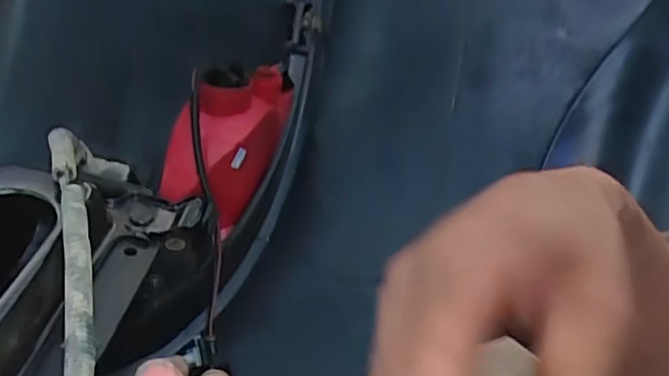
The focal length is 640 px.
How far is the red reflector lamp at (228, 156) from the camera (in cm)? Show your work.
Edges: (278, 65), (160, 197)
Actual size ≈ 13.2 cm
Size in pixels = √((278 − 160)² + (197 − 65)²) = 177 px
Distance from the camera = focal length × actual size / size in pixels = 640 × 13.2 / 177 = 47.7 cm
